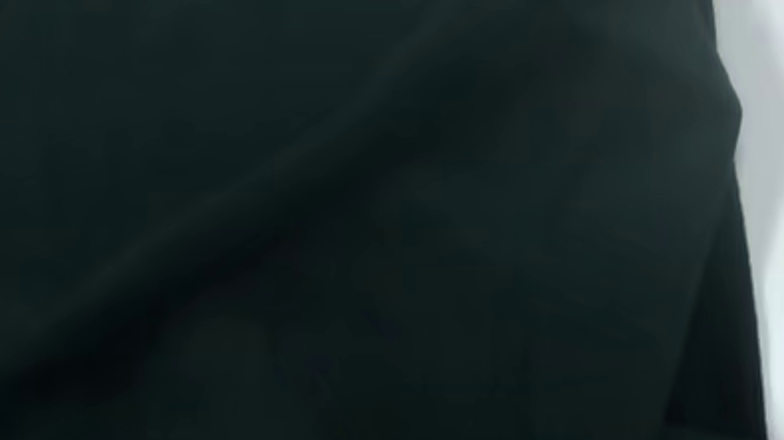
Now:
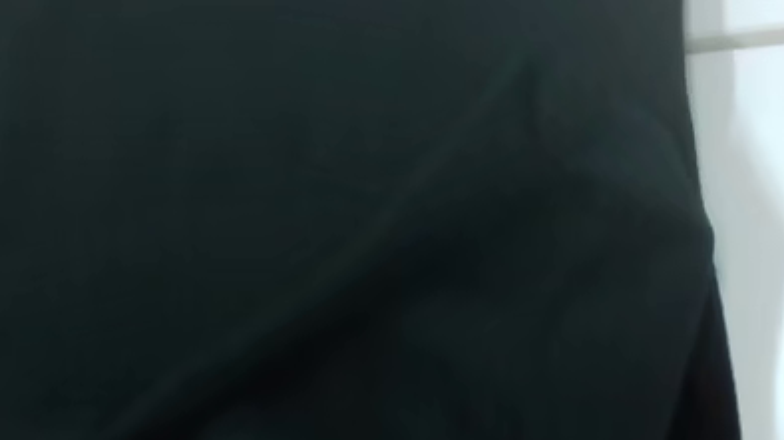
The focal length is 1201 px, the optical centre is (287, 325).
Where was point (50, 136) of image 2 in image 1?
[8, 40]
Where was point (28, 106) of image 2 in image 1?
out of view
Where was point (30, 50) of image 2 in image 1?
out of view
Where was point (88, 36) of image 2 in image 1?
out of view
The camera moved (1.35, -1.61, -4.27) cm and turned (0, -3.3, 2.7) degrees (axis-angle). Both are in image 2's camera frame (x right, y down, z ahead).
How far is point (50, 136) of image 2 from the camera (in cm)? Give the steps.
In image 1: (8, 40)
Lens distortion: small
Corrected for the turn = (8, 40) rotated by (0, 3.3, -2.7) degrees = (67, 55)
Shift in y = 55 − 136 = -81 px
Pixels from centre = 55 − 325 = -270 px
Depth = (focal length × move down − pixels from centre × move ahead) ÷ shift = (1201 × (-1.61) − (-270) × (-4.27)) ÷ (-81) = (-1933.61 − 1152.9) ÷ (-81) = -3086.51 ÷ (-81) = 38.1 cm
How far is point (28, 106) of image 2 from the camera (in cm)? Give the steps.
In image 1: out of view, so can't triangulate
Estimated depth ≈ 39.7 cm
